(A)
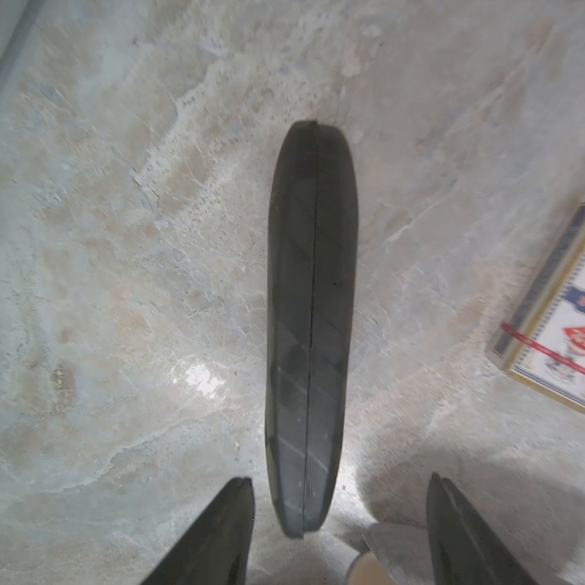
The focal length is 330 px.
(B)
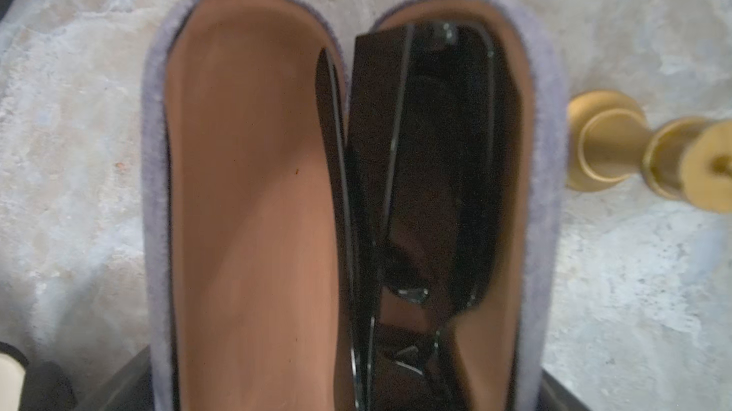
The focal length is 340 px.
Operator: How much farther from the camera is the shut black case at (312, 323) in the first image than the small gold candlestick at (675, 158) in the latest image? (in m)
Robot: 0.062 meters
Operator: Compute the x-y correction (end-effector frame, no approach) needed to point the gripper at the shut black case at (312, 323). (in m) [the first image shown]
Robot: left: 0.011 meters, then up: 0.021 meters
